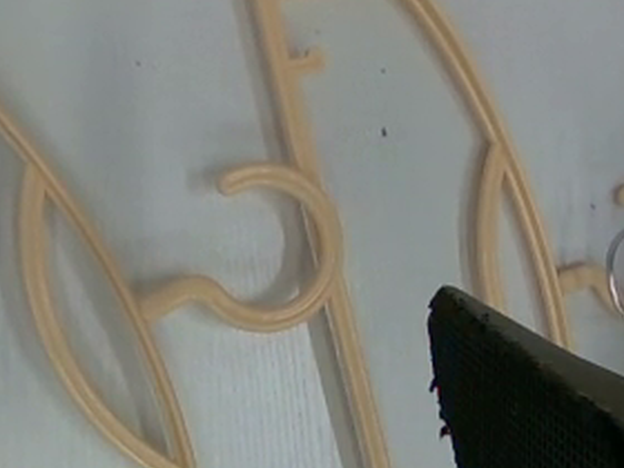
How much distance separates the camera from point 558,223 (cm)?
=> 41.7cm.
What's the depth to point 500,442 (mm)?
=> It's 121mm away.
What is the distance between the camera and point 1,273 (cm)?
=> The camera is 31.2cm from point 1,273.
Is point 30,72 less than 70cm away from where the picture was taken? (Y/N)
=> Y.
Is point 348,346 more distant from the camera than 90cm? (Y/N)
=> N.
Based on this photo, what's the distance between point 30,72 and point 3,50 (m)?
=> Just about 0.013m.
